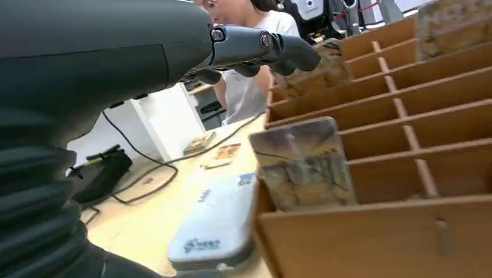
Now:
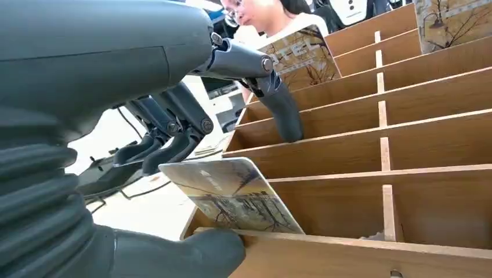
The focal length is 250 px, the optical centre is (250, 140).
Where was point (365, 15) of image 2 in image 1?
[322, 10]
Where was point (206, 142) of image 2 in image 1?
[194, 140]
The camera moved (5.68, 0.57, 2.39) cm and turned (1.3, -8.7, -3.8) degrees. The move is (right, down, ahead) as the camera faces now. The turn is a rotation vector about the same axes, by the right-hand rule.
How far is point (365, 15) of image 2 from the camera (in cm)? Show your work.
In image 1: (322, 10)
Lens distortion: small
With the camera's turn undone = (322, 10) rotated by (-1.3, 8.7, 3.8) degrees = (373, 16)
Parallax in x = 373 - 365 = 8 px, too small to triangulate
Depth by eye ~ 147.1 cm
